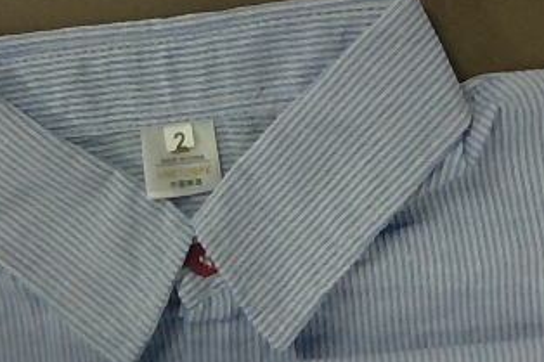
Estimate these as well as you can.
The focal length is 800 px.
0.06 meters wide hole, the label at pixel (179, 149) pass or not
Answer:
yes
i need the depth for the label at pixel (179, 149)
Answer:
0.271 meters.
